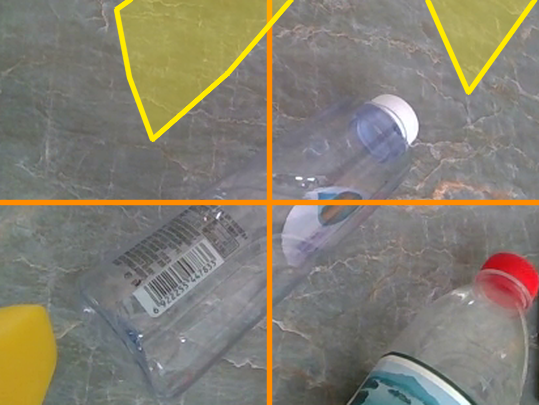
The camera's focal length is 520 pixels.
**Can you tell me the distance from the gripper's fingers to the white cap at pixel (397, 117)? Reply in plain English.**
The fingertips are 18.5 cm from the white cap at pixel (397, 117).

